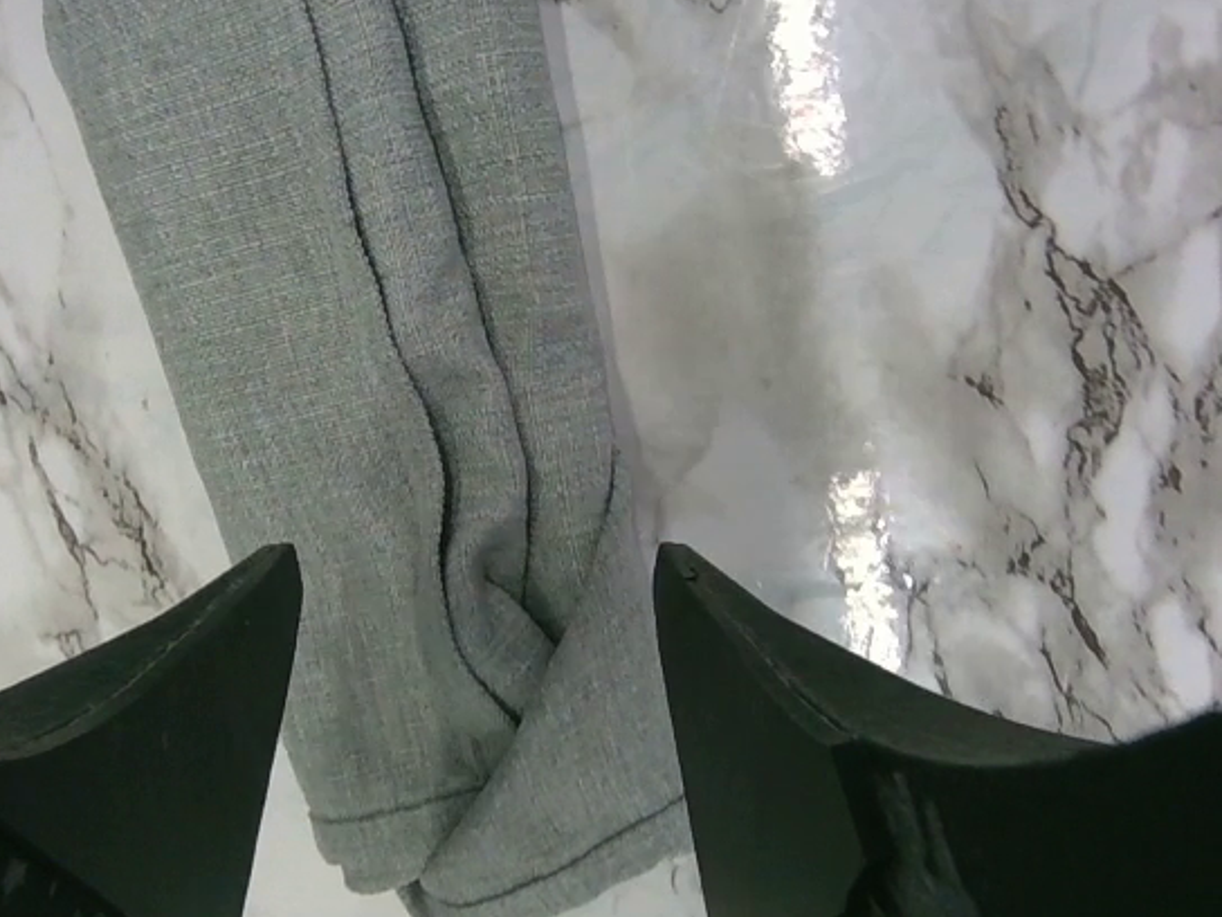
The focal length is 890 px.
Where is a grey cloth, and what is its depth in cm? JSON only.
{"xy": [311, 95], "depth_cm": 15.7}
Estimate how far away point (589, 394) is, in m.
0.161
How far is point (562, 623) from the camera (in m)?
0.172
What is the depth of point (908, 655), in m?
0.176
